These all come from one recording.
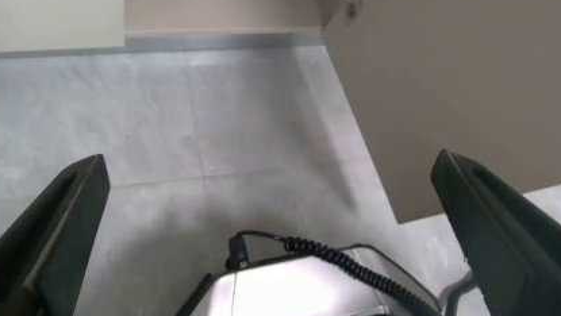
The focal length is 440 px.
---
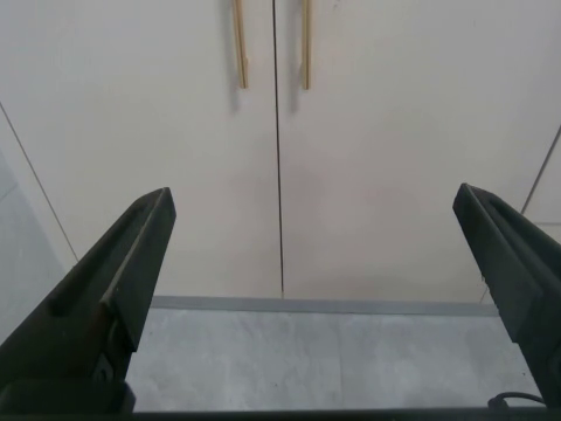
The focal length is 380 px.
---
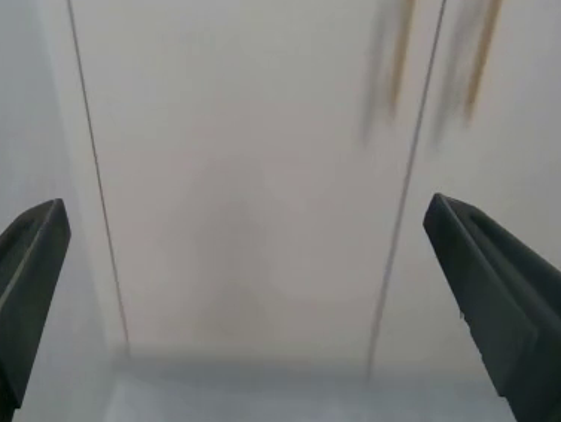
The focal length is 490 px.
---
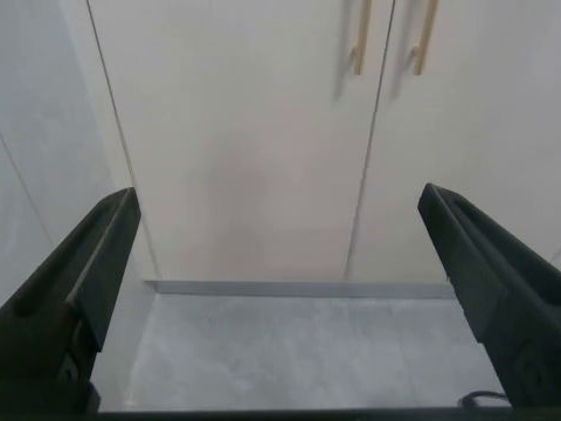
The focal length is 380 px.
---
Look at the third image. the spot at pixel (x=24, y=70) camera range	20 inches
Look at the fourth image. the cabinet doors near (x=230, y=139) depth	23 inches
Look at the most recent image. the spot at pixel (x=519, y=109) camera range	23 inches
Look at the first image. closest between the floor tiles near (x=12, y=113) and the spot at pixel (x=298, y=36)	the floor tiles near (x=12, y=113)
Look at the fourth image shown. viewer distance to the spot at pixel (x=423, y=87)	22 inches
